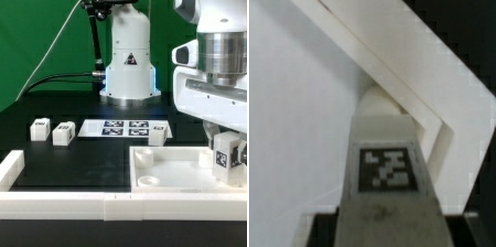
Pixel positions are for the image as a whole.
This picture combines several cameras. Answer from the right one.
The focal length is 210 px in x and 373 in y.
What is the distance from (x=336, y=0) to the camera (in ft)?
0.355

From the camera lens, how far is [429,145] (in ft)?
0.402

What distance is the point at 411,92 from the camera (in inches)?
4.64

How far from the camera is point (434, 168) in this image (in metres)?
0.129

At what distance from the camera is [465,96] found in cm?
12.0

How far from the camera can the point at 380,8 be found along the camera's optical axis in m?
0.109

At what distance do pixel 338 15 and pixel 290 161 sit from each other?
7.2 cm

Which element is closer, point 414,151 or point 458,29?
point 414,151

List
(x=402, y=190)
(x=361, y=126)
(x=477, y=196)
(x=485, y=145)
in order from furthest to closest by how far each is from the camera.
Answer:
(x=477, y=196) → (x=485, y=145) → (x=361, y=126) → (x=402, y=190)

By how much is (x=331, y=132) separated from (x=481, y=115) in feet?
0.305

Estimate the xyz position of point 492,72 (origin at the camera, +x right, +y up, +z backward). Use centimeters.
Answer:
(8.1, 1.9, -14.3)

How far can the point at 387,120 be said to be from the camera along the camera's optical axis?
101mm

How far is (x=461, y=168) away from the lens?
12.7 centimetres

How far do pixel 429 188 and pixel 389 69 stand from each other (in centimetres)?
5.6

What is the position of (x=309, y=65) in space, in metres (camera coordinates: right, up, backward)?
(-0.041, 0.021, -0.137)

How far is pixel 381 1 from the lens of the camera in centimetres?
10.9

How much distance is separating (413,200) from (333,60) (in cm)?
9.0

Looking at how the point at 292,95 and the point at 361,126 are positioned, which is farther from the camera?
the point at 292,95

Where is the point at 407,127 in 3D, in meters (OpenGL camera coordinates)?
(0.016, -0.001, -0.096)

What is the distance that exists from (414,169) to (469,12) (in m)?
0.093

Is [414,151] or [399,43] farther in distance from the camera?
[399,43]

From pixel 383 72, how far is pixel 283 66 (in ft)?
0.220

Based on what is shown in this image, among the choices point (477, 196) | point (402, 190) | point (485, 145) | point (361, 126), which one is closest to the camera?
point (402, 190)
